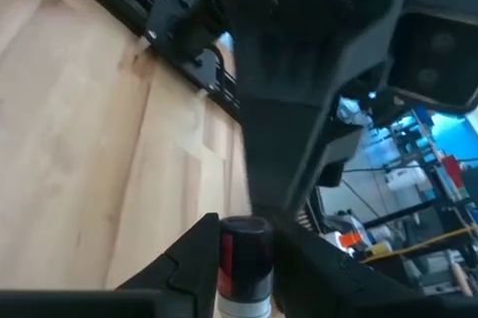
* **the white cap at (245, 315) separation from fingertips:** 2.8 centimeters
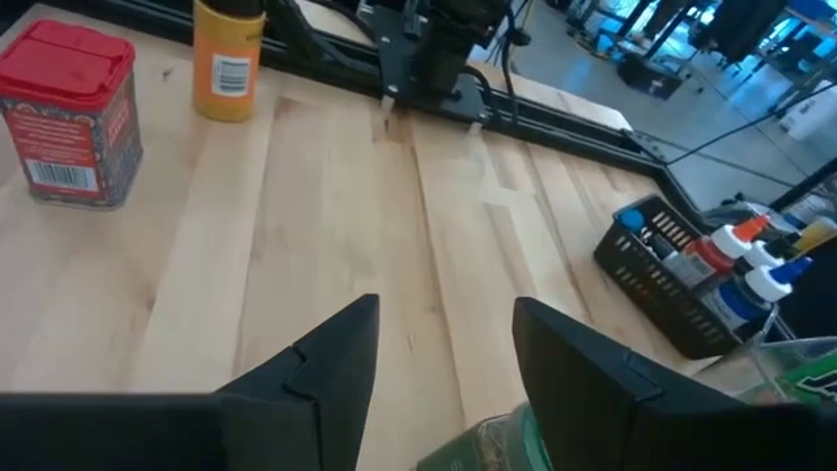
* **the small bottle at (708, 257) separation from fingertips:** 35.2 centimeters
